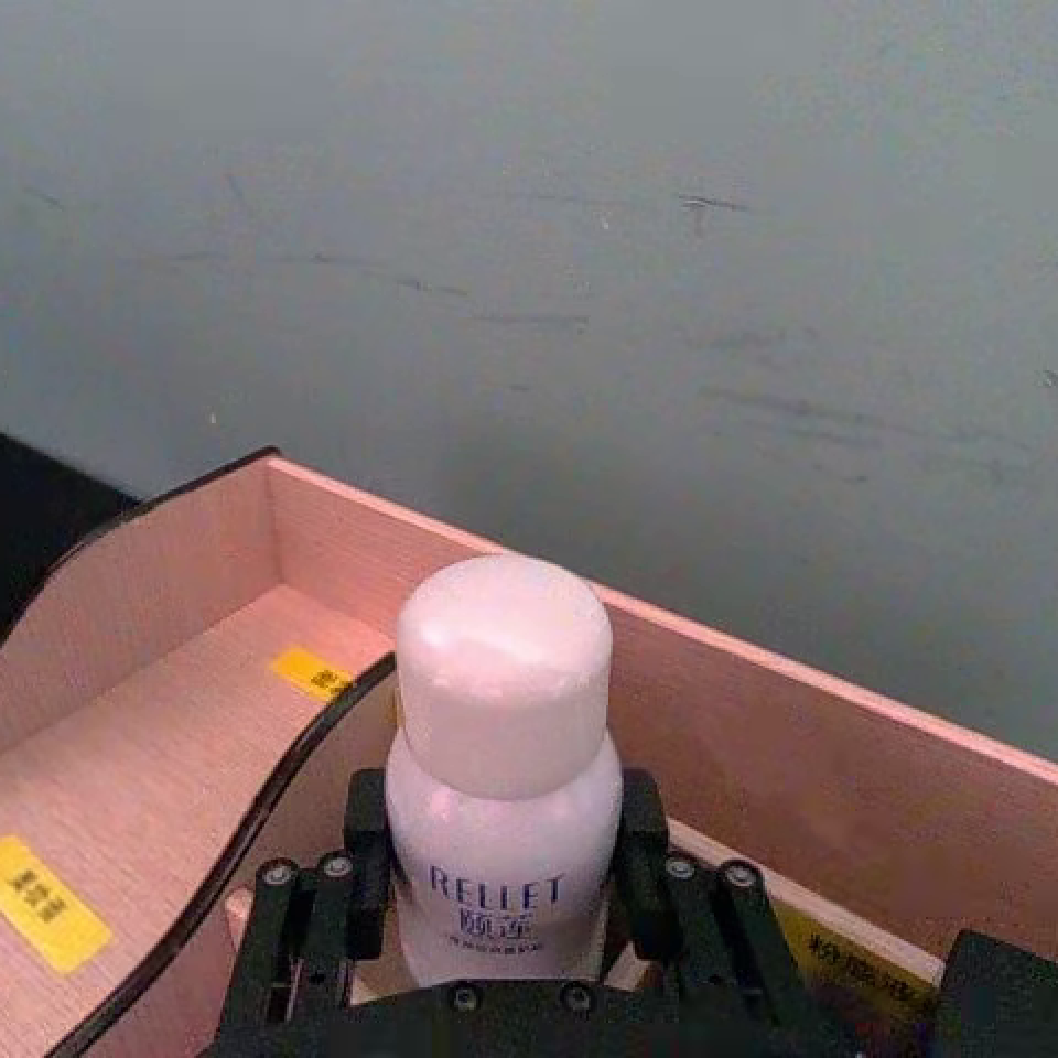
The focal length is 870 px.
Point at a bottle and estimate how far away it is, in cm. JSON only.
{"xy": [503, 787], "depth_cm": 13.2}
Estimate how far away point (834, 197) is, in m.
0.246
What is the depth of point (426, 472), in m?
0.400
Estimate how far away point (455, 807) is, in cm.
13.6
